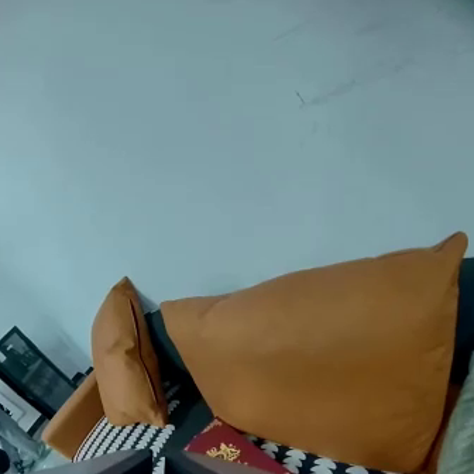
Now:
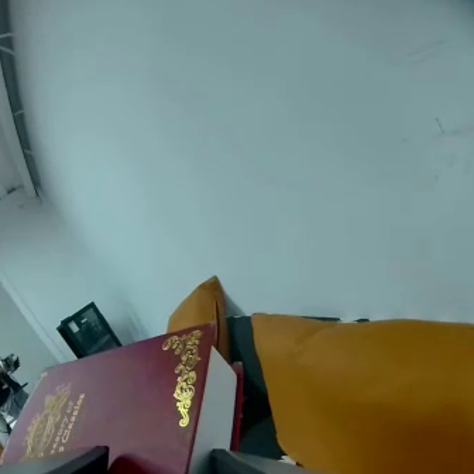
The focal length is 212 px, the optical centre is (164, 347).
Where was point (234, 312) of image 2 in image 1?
[150, 308]
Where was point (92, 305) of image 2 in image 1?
[15, 329]
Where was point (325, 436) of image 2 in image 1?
[246, 396]
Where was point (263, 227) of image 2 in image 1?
[157, 224]
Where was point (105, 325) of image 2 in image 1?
[33, 348]
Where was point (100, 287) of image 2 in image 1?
[18, 308]
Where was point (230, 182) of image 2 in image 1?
[123, 187]
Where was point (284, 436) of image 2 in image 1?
[216, 408]
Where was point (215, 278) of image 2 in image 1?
[126, 279]
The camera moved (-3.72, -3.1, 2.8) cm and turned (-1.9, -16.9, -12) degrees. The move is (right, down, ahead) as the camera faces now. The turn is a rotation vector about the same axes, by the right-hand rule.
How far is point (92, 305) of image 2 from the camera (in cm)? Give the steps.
Match in image 1: (15, 329)
Lens distortion: too large to triangulate
Depth ~ 190.2 cm
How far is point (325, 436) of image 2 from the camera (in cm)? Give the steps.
Match in image 1: (246, 396)
Lens distortion: too large to triangulate
Depth ~ 30.0 cm
